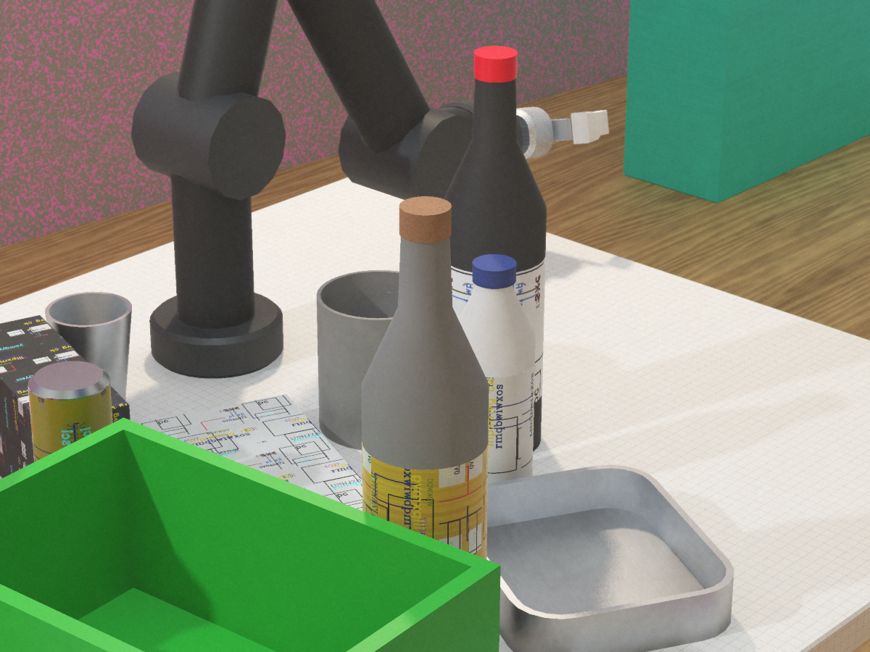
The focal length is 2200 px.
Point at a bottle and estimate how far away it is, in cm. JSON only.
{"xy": [427, 398], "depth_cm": 127.2}
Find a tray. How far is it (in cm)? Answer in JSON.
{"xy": [602, 564], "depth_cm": 147.5}
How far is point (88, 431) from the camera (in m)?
1.429
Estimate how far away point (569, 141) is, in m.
4.841
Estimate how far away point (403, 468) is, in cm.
128.9
